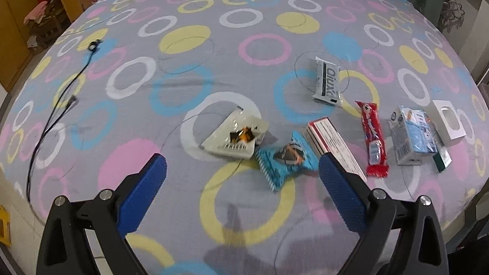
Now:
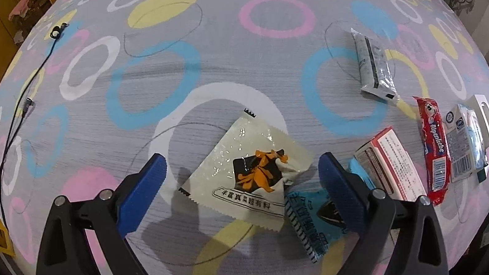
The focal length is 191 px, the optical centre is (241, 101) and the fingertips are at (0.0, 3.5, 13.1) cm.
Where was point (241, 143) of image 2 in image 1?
[235, 124]
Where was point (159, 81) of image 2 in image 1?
[187, 89]
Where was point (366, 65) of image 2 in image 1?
[319, 81]
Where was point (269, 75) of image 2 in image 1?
[254, 88]
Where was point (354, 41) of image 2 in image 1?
[316, 66]
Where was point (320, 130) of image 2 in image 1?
[281, 119]
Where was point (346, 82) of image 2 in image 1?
[303, 92]
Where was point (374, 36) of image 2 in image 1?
[335, 61]
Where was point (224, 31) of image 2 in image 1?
[228, 60]
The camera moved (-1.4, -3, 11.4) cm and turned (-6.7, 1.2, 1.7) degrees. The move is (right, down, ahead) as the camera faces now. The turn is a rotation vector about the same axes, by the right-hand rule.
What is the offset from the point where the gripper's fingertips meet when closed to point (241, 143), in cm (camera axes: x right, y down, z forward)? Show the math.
Same point in image 1: (235, 124)
Lens distortion: small
Corrected for the turn = (235, 124) rotated by (6.7, -1.2, -1.7) degrees = (231, 102)
Shift in y = 102 - 143 = -41 px
Pixels from centre = 102 - 101 = 1 px
Depth = (focal length × move down - pixels from centre × move ahead) / shift = (191 × (-3) - 1 × 11.4) / (-41) = (-573 - 11.4) / (-41) = -584.4 / (-41) = 14.3 cm
Right of the camera = (x - centre x) × depth / focal length = (241 - 241) × 14.3 / 191 = 0.0 cm
Down from the camera = (y - centre y) × depth / focal length = (143 - 101) × 14.3 / 191 = 3.1 cm
From the fingertips = (right, down, depth) - fingertips = (0.0, 3.1, 14.3) - (0.0, 3.5, 13.1) = (0.0, -0.4, 1.2) cm
If I closed now, would that point be between the fingertips? maybe
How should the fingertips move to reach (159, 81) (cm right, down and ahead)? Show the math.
Same point in image 1: (187, 89)
Lens distortion: too large to triangulate
Depth by eye ≈ 17.0 cm
Right of the camera ≈ -7.9 cm
Down from the camera ≈ -1.9 cm
From the fingertips = (right, down, depth) - fingertips = (-7.9, -1.9, 17.0) - (0.0, 3.5, 13.1) = (-7.9, -5.4, 3.9) cm
If I closed now, would that point be between the fingertips? no
